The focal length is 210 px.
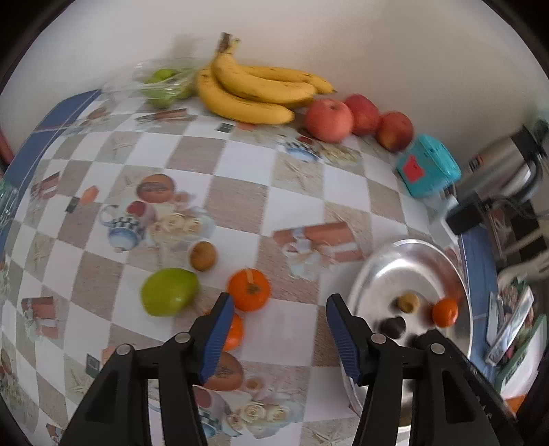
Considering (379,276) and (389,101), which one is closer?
(379,276)

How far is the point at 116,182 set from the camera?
200 millimetres

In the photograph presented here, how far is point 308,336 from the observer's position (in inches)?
7.25

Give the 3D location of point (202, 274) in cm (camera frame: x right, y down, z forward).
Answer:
(-7.0, 3.1, 18.6)

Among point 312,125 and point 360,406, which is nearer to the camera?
point 360,406

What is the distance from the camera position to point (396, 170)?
0.311 metres

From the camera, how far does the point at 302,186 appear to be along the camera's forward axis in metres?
0.247

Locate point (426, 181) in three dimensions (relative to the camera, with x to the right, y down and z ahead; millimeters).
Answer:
(230, -93, 258)

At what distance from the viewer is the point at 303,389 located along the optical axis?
16.2cm

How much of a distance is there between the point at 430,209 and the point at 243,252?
32.2 cm

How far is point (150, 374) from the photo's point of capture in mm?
60

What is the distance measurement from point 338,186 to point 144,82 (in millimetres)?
398

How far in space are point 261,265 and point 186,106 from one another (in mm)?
296

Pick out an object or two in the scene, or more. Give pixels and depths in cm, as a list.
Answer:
- teal box (427,166): 24.5 cm
- orange (249,290): 16.1 cm
- tray (381,271): 21.6 cm
- small brown fruit (202,255): 17.2 cm
- green fruit (169,292): 14.5 cm

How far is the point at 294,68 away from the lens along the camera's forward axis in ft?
0.951

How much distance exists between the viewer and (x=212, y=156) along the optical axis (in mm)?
238

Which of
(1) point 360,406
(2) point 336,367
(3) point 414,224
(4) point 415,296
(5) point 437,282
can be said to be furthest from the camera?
(3) point 414,224

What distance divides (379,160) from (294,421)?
1.252ft
